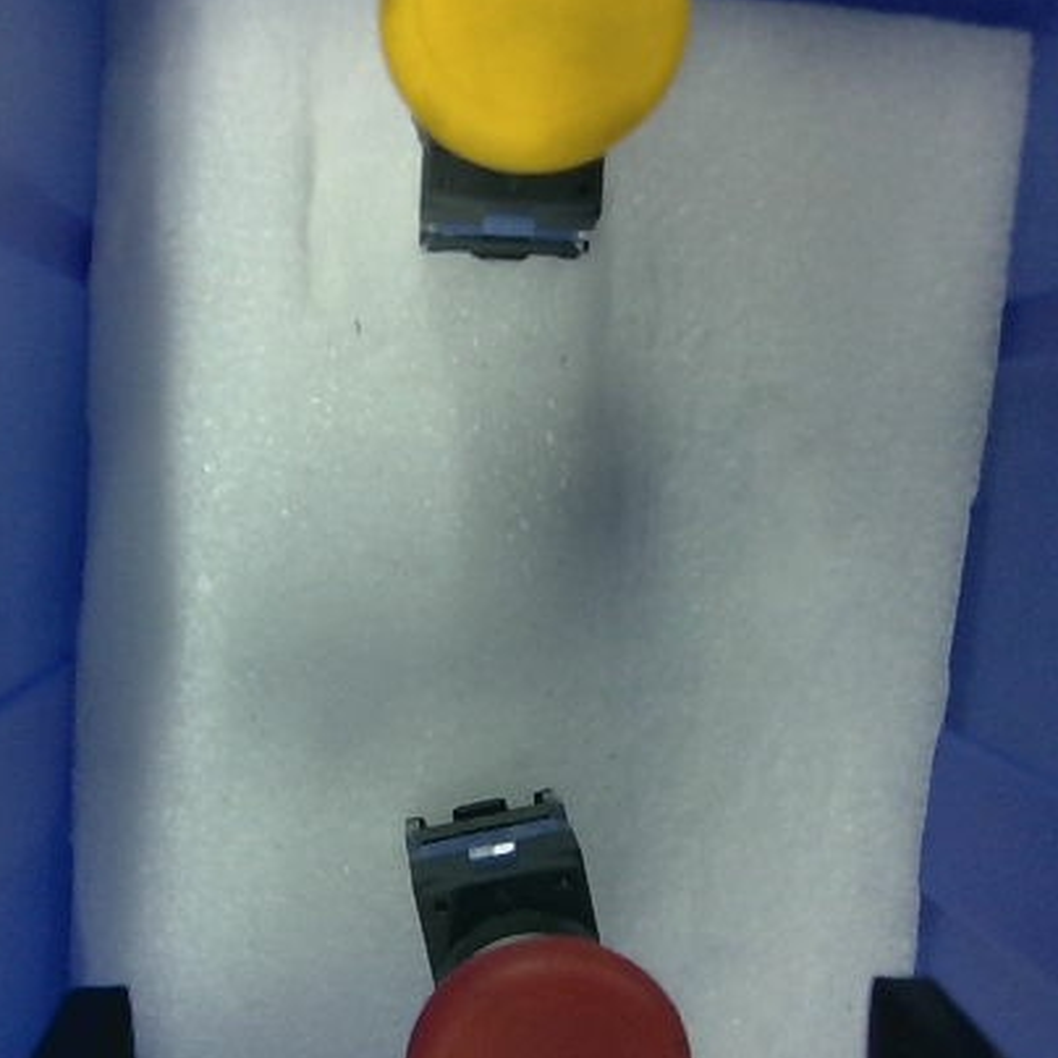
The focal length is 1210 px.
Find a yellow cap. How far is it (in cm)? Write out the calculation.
Location: (532, 53)
Edges: (388, 60), (679, 60)
Span in pixels = 679 - 388 = 291 px
Actual span ≈ 3.5 cm
Distance = focal length · actual span / span in pixels = 1210 · 3.5 / 291 = 14.6 cm
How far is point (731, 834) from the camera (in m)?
0.234
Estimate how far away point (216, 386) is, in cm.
22.4
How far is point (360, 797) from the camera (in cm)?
23.1
